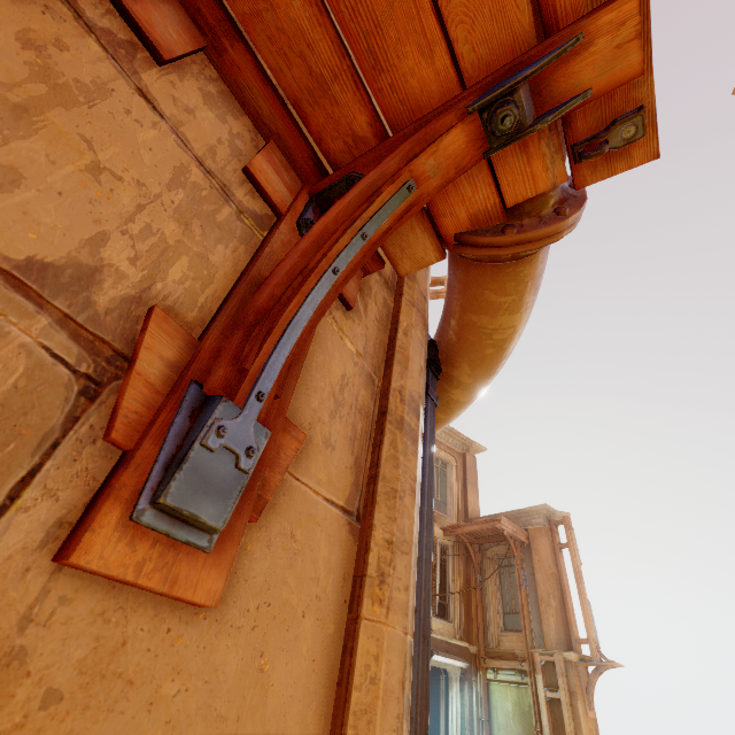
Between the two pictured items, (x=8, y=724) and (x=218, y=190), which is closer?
(x=8, y=724)

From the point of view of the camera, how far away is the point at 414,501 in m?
1.55

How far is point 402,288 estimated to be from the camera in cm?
223

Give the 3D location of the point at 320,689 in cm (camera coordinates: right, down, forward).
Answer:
(-13, 89, 101)

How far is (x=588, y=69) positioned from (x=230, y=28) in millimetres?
1180

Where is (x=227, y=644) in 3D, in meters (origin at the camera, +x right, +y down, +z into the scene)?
(-0.31, 0.62, 0.83)

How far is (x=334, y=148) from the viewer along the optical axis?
4.86 feet

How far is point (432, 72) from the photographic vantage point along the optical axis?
4.15 ft

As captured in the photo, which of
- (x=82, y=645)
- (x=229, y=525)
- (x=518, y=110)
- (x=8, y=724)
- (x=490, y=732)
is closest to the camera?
(x=8, y=724)

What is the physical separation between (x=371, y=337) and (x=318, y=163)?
2.63ft

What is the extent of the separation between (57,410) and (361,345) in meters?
1.21

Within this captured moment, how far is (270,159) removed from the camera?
1.44 metres

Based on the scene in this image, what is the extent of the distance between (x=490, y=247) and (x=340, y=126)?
79 centimetres

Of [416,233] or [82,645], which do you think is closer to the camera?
[82,645]

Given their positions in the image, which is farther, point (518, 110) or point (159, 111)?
point (518, 110)

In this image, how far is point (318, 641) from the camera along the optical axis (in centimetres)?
105

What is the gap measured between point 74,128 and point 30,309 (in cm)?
47

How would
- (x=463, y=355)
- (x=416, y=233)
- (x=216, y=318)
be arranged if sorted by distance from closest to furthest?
(x=216, y=318)
(x=416, y=233)
(x=463, y=355)

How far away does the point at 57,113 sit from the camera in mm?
817

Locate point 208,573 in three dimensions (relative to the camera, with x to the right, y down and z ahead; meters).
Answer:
(-0.33, 0.43, 0.76)

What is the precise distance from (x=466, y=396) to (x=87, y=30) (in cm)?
241

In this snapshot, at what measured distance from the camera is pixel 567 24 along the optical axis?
3.71 feet

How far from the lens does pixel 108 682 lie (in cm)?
63
